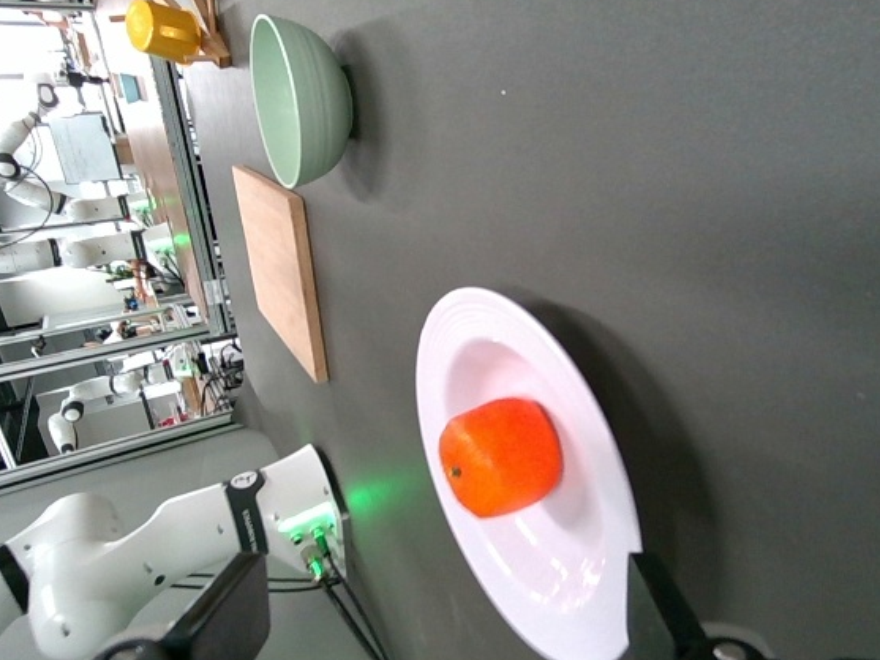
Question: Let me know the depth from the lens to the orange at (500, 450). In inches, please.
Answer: I'd estimate 12.6 in.

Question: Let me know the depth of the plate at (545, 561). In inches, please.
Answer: I'd estimate 14.3 in.

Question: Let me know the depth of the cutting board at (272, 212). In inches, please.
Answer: I'd estimate 30.3 in.

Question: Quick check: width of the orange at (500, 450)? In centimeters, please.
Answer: It measures about 6.6 cm.

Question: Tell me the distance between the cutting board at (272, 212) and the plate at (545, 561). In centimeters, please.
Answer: Looks like 58.8 cm.

